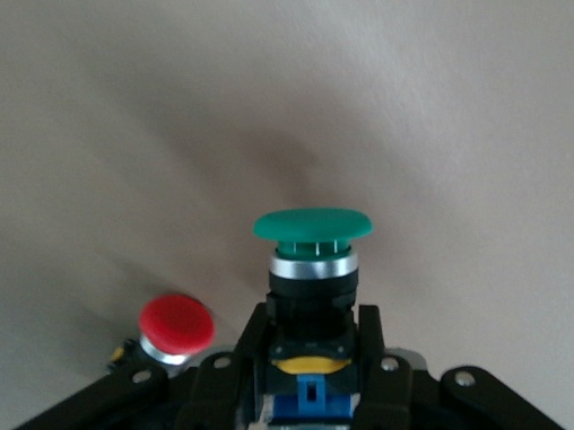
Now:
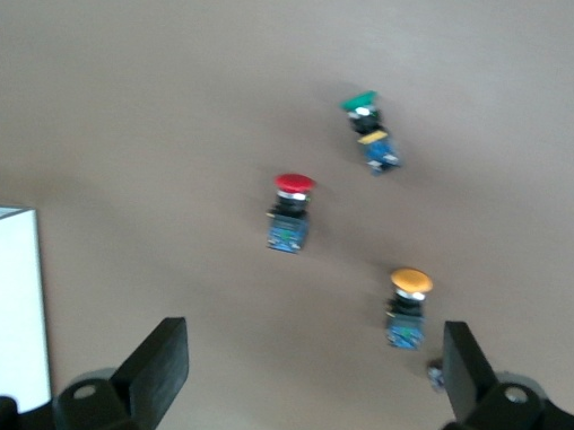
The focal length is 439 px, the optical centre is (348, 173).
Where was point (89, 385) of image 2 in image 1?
on the gripper
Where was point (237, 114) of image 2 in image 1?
[108, 152]
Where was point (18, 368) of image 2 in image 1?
out of view
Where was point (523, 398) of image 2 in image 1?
on the gripper
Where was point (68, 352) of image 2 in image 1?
out of view
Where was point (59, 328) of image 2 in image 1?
out of view
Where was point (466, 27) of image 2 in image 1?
out of view
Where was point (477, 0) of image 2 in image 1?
out of view
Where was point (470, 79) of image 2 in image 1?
[546, 243]
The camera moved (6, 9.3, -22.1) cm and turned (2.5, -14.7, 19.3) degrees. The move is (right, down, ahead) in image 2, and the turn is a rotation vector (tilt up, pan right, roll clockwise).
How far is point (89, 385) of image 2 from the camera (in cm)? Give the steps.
Match in image 1: it moves with the camera, so can't triangulate
Depth ≈ 11.4 cm
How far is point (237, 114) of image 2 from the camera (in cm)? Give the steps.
Match in image 1: (108, 152)
Lens distortion: small
With the camera's turn undone = (108, 152) rotated by (-2.5, 14.7, -19.3) degrees = (245, 227)
Disparity in y = 227 - 114 = 113 px
Pixels from centre = 227 - 173 = 54 px
Depth = (focal length * move down - pixels from centre * move ahead) / disparity = (439 * 9.3 - 54 * (-22.1)) / 113 = (4082.7 - (-1193.4)) / 113 = 5276.1 / 113 = 46.7 cm
